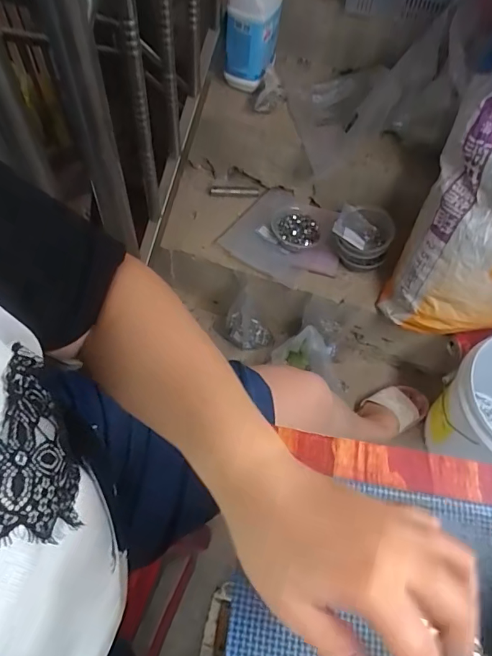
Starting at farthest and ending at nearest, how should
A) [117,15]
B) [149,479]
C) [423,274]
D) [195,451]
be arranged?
[423,274]
[117,15]
[149,479]
[195,451]

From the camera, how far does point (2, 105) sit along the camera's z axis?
1.915ft

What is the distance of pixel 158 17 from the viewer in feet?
2.586

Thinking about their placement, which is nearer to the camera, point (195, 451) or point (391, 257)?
point (195, 451)

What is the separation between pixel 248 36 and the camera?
104.3 centimetres

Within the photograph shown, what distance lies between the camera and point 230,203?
1.217 metres

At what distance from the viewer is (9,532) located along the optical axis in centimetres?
21.7

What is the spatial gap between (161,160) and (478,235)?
63.1 cm

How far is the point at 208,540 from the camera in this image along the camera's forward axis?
1.027m

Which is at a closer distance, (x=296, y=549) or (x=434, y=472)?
(x=296, y=549)

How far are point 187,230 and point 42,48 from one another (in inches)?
25.32

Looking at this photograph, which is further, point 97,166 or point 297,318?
point 297,318

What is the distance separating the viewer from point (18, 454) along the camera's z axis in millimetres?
226

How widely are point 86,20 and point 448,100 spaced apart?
2.187 feet

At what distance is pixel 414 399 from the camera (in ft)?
3.413

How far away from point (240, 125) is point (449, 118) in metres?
0.451

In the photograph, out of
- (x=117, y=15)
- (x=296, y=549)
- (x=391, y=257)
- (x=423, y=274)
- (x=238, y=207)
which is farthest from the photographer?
(x=238, y=207)

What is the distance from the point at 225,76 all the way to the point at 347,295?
60.5 cm

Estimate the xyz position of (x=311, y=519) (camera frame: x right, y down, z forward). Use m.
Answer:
(0.033, 0.096, 0.236)

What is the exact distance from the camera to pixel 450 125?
90.1 centimetres

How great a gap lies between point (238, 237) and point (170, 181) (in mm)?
205

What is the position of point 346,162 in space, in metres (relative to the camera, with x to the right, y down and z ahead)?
(0.223, -0.365, 1.028)

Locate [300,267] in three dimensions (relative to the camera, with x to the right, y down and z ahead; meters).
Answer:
(0.127, -0.141, 1.076)
